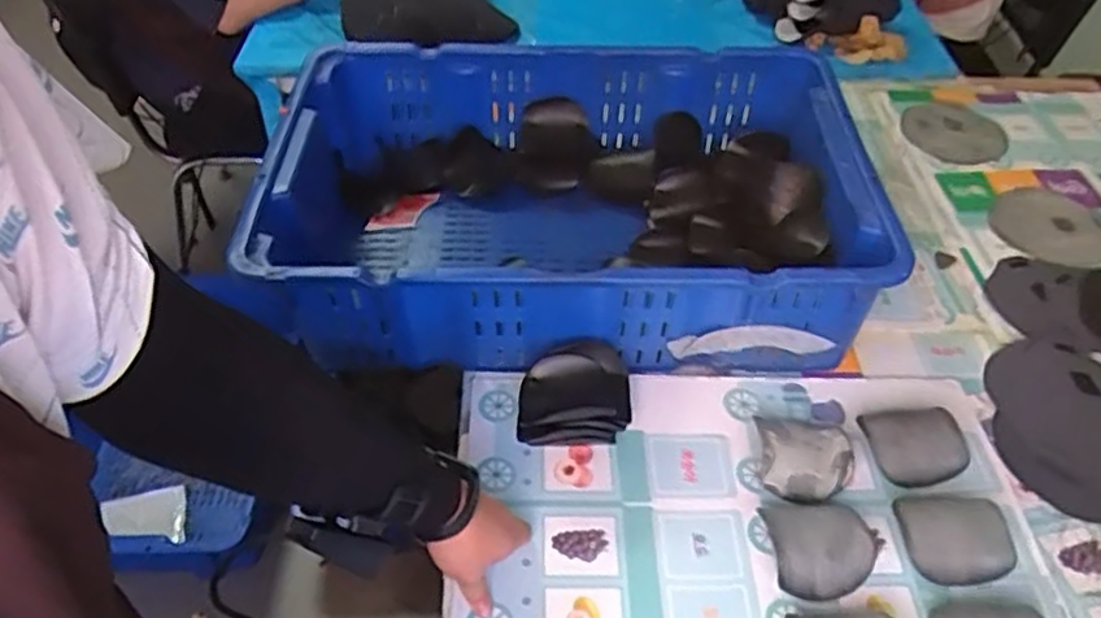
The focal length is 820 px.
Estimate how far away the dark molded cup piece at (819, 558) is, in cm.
74.0
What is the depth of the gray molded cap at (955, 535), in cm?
73.8
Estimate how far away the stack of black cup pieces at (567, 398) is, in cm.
82.5
